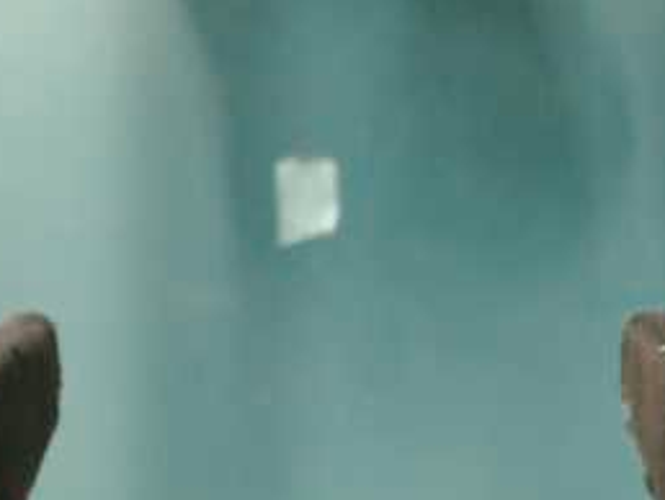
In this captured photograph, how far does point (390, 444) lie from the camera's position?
1.056ft

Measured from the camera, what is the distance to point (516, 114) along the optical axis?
33.4 cm

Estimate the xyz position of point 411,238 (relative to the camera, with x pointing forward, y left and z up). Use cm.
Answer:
(33.0, -1.6, 0.2)

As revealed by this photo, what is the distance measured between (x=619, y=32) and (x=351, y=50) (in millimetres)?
56

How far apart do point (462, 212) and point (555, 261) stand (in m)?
0.02

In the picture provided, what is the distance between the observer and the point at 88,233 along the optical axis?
13.13 inches

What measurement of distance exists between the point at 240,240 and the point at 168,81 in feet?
0.12

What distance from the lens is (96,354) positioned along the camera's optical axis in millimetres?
328

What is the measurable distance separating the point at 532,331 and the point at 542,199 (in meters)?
0.03

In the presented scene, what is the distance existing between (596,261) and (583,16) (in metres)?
0.05

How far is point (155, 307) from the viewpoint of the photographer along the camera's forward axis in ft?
1.08

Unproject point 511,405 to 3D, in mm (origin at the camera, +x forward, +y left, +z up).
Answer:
(322, -36, -31)

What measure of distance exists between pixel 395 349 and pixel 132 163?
6.6cm

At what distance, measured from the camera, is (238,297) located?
0.33 metres

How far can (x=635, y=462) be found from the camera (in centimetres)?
31.7

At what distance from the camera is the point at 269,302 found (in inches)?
12.94

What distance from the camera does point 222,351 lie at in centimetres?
32.7

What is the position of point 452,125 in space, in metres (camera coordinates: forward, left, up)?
(0.334, -0.025, 0.026)
